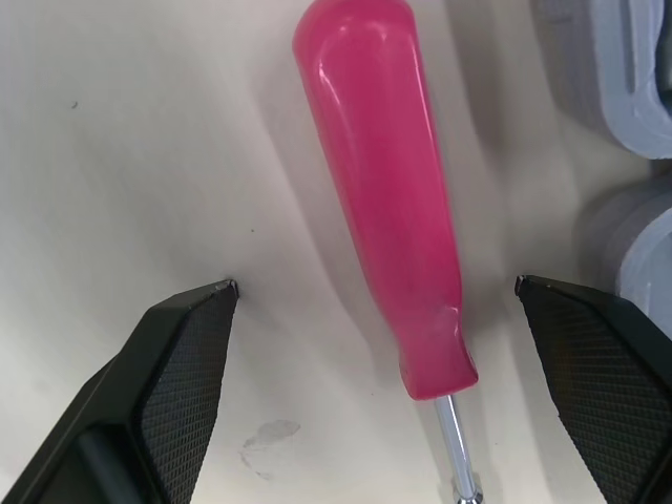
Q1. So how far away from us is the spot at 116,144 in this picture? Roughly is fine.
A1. about 0.08 metres

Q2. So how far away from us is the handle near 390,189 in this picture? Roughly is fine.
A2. about 0.07 metres

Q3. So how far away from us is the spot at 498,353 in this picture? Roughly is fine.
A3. about 0.11 metres

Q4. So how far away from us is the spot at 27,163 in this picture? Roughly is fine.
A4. about 0.08 metres

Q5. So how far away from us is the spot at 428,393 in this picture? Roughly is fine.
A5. about 0.10 metres

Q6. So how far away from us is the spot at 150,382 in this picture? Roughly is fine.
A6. about 0.06 metres

